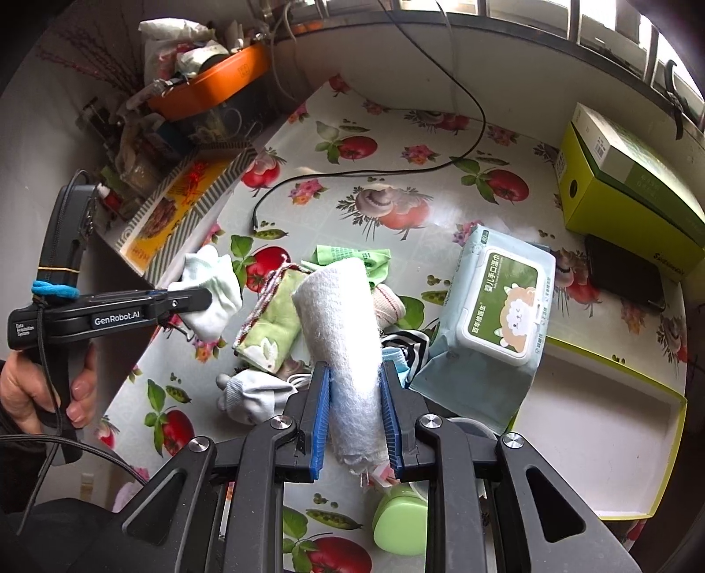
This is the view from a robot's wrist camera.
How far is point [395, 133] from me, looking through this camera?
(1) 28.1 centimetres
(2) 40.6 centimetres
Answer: 2
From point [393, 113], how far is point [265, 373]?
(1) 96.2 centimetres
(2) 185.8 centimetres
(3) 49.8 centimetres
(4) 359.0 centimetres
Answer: 3
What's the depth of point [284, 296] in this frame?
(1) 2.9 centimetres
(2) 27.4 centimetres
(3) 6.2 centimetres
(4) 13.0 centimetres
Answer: 2
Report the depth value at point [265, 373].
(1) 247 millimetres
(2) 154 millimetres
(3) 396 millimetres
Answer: 1
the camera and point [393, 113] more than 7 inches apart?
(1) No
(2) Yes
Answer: 2
